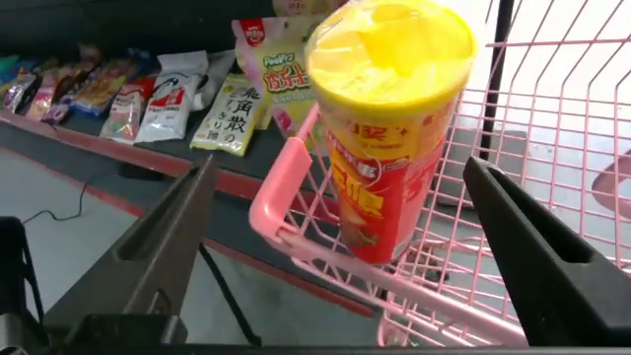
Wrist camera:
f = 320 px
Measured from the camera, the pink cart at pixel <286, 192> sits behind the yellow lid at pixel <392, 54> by four inches.
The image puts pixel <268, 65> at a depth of seventeen inches.
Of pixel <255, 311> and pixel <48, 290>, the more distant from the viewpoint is pixel <48, 290>.
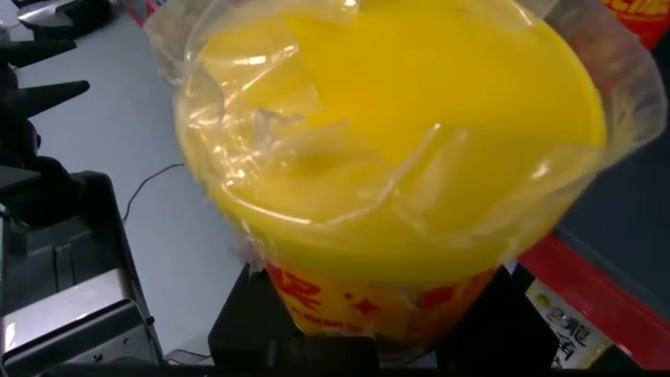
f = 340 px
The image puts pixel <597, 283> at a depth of eleven inches.
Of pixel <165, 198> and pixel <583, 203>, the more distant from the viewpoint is pixel <165, 198>.
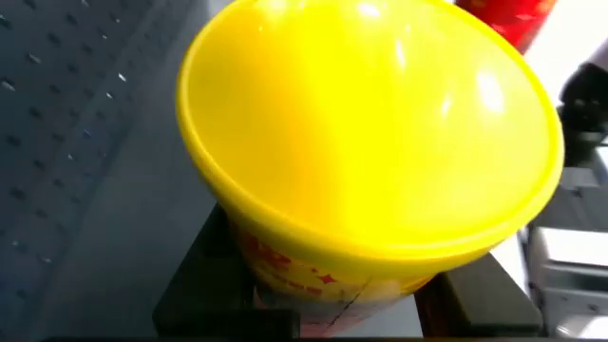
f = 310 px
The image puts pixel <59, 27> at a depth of nine inches.
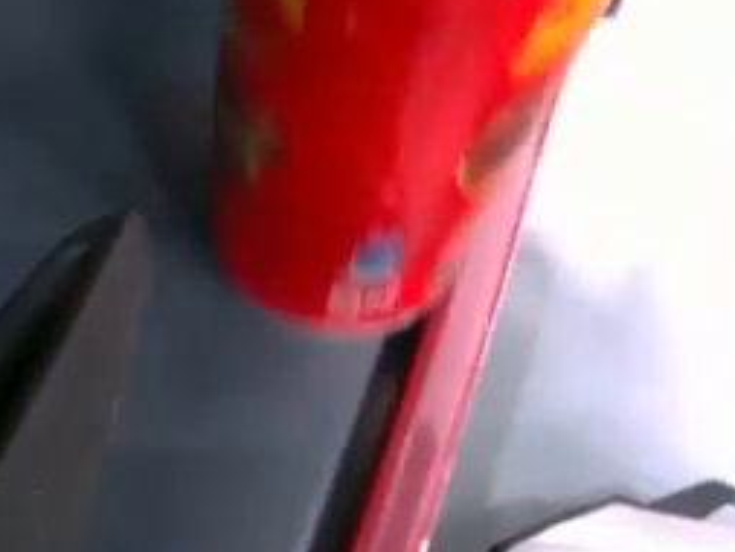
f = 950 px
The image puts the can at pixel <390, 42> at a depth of five inches.
